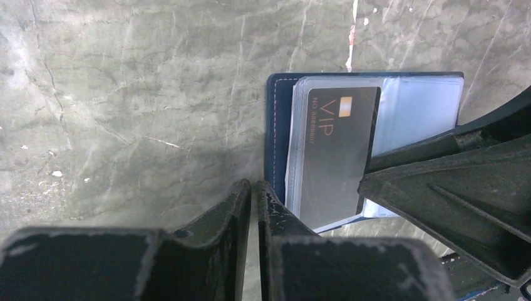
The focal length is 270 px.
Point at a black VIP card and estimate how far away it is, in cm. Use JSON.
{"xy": [342, 106], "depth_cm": 14.9}
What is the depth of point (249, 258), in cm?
16.8
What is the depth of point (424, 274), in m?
0.031
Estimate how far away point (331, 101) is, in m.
0.146
